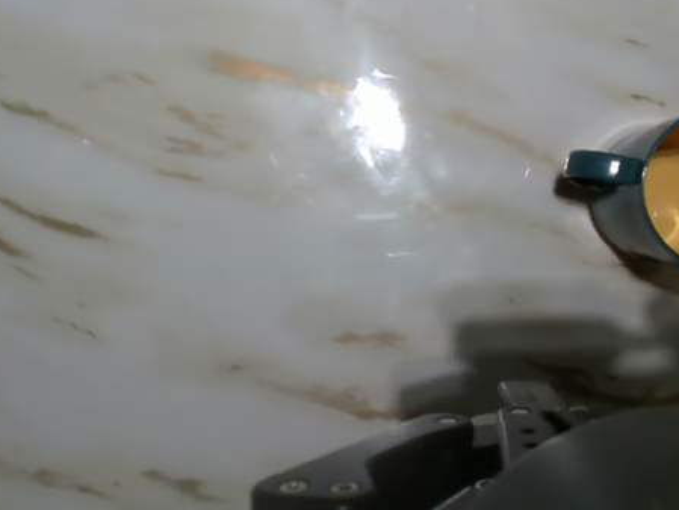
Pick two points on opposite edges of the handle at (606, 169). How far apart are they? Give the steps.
Real size ~ 3.9 cm
Edge pixels: (566, 166), (642, 172)
Size in pixels = sqrt((642 - 566)**2 + (172 - 166)**2) = 76 px
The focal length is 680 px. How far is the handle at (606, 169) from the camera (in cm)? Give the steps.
Depth = focal length * real size / size in pixels = 680 * 3.9 / 76 = 34.9 cm
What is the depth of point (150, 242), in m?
0.43
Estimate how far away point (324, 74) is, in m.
0.42
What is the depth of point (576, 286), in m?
0.43
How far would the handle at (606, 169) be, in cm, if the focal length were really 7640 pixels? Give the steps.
Depth = focal length * real size / size in pixels = 7640 * 3.9 / 76 = 392.1 cm
